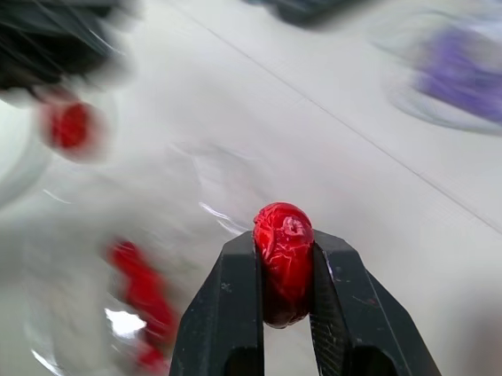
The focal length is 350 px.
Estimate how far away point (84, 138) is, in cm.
16.7
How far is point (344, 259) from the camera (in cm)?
7.5
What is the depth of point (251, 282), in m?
0.07
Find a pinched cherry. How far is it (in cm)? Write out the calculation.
Location: (284, 258)
Opposite edges: (279, 203), (294, 322)
Size in the image = sqrt((294 - 279)**2 + (322 - 203)**2) = 120 px
True size ~ 2.9 cm
Distance from the camera = focal length * true size / size in the image = 350 * 2.9 / 120 = 8.5 cm
